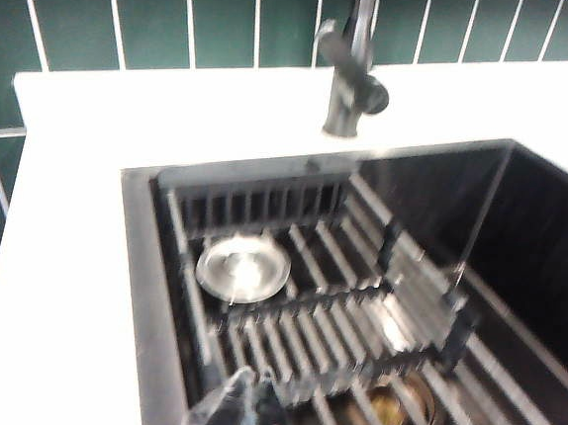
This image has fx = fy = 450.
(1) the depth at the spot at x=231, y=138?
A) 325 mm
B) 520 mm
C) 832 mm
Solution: B) 520 mm
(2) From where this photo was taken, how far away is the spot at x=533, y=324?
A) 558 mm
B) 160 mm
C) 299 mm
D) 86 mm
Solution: A) 558 mm
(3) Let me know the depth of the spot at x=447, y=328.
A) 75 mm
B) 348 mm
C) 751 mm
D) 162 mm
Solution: B) 348 mm
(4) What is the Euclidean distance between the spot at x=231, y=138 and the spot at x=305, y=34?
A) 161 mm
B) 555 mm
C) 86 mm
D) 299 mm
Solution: A) 161 mm
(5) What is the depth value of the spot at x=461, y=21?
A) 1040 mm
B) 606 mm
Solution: B) 606 mm
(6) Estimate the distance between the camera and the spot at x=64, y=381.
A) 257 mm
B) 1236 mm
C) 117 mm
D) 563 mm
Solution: A) 257 mm
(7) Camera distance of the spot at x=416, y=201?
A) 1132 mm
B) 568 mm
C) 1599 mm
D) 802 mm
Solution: B) 568 mm
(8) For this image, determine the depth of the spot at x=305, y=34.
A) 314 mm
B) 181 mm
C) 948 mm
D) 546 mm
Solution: D) 546 mm
